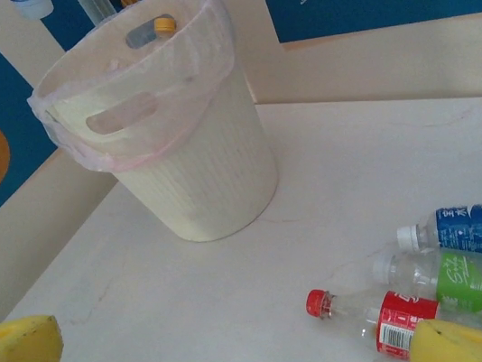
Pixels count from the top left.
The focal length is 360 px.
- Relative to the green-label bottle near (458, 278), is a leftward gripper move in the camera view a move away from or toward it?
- Away from
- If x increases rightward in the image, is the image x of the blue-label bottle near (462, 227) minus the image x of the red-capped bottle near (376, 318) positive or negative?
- Positive
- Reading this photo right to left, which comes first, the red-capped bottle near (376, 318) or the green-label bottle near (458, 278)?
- The green-label bottle
